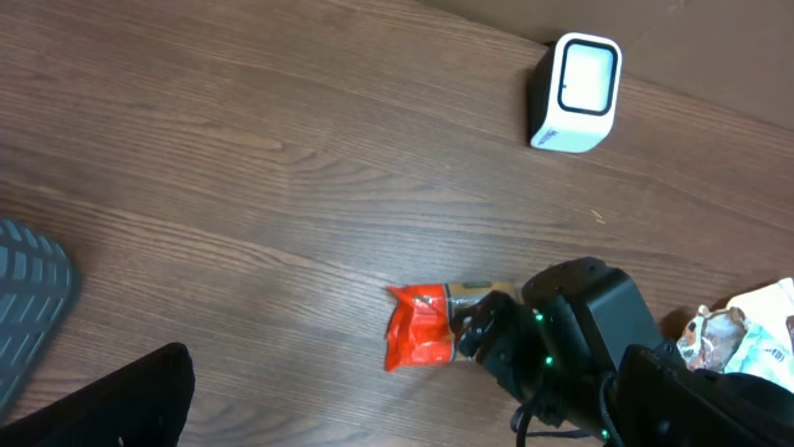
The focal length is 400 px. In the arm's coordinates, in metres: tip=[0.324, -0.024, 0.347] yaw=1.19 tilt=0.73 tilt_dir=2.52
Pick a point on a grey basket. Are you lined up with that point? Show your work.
Grey basket: pixel (40, 279)
Going straight down, the gripper lands at: (327, 333)
Offset right in the picture ≈ -0.240 m
Offset up in the picture ≈ 0.041 m
Picture right, in the arm's axes = (cos(yaw), sin(yaw)) = (cos(1.19), sin(1.19)) = (0.372, 0.928)
Picture up, in the arm's axes = (-sin(yaw), cos(yaw)) = (-0.928, 0.372)
Move = offset right * picture right + offset up * picture up = -0.240 * (0.372, 0.928) + 0.041 * (-0.928, 0.372) = (-0.127, -0.207) m
New position = tip + move = (0.324, -0.024) + (-0.127, -0.207) = (0.197, -0.231) m
Length of the move = sqrt((-0.127)^2 + (-0.207)^2) = 0.243 m
Lined up (within 0.02 m)? 0.243 >= 0.02, so no
